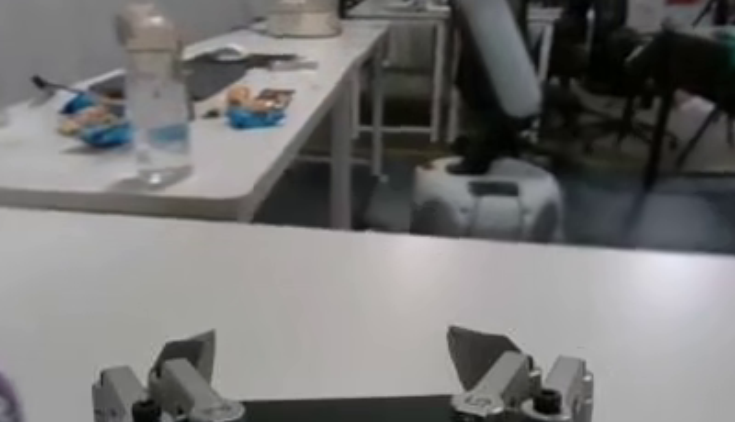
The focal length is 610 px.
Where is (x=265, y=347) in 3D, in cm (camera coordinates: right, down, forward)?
(-7.3, 9.8, 42.7)

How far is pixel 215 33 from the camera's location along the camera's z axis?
4047 millimetres

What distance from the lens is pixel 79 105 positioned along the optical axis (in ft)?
3.397

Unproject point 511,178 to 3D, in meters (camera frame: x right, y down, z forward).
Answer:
(0.549, -0.119, 2.358)

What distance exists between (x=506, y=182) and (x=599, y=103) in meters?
2.108

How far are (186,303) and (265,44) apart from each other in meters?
1.676

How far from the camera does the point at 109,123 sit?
38.26 inches

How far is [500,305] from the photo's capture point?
0.487m

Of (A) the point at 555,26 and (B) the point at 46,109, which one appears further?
(A) the point at 555,26

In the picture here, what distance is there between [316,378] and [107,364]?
0.478ft

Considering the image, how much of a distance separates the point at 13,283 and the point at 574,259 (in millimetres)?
497

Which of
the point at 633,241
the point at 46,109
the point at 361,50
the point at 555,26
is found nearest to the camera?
the point at 46,109

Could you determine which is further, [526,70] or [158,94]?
[526,70]

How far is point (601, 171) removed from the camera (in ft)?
10.944

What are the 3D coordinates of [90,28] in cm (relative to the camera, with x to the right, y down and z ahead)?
(-119.9, -78.8, 264.6)

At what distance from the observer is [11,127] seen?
3.305ft

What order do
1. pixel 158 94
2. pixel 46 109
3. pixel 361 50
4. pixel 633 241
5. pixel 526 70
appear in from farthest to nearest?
1. pixel 633 241
2. pixel 526 70
3. pixel 361 50
4. pixel 46 109
5. pixel 158 94

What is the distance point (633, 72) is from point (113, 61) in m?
2.559

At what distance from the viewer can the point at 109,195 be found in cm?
71.2

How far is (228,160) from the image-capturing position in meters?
0.839

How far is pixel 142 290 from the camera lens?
0.501m

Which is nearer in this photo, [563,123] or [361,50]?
[361,50]

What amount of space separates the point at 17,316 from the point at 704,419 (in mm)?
489
